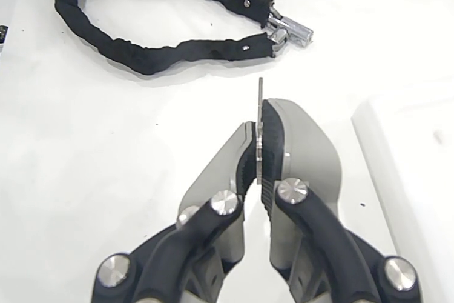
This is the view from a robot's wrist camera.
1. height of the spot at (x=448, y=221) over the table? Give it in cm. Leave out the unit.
3
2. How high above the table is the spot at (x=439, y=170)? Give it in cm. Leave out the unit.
3
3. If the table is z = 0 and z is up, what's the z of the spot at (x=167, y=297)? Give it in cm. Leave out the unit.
17
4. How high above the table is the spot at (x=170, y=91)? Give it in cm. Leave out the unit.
0
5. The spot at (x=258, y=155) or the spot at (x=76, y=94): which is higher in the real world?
spot at (x=258, y=155)
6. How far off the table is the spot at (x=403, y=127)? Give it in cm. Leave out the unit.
4
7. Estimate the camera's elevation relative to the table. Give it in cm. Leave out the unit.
25
